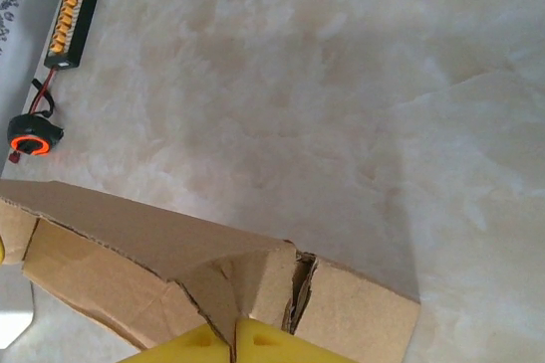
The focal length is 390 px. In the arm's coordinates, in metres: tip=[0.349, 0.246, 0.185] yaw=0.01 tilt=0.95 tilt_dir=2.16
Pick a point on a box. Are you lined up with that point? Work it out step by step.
Box: at (254, 275)
Going straight down, the gripper lands at: (405, 325)
Offset right in the picture ≈ 0.000 m
Offset up in the picture ≈ 0.016 m
Picture right, in the arm's axes = (cos(yaw), sin(yaw)) = (cos(0.01), sin(0.01)) = (1.000, 0.010)
Picture up, in the arm's axes = (-sin(yaw), cos(yaw)) = (-0.010, 1.000)
Move = offset right × picture right + offset up × picture up = 0.000 × (1.000, 0.010) + 0.016 × (-0.010, 1.000) = (0.000, 0.016) m
Target = tip + move = (0.349, 0.246) + (0.000, 0.016) = (0.349, 0.262) m
Distance to move = √(0.000² + 0.016²) = 0.016 m
Lined up (within 0.02 m)? 0.016 < 0.02, so yes
